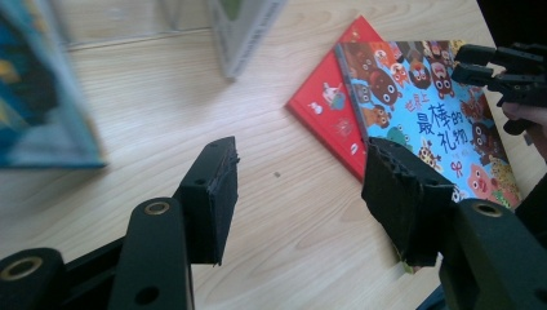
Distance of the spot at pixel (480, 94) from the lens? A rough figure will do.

42 centimetres.

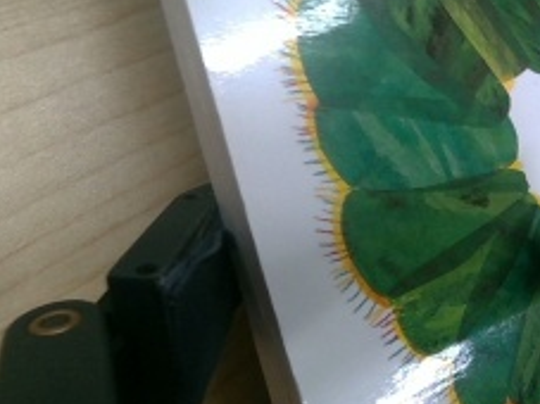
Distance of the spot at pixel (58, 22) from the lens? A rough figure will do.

11 centimetres.

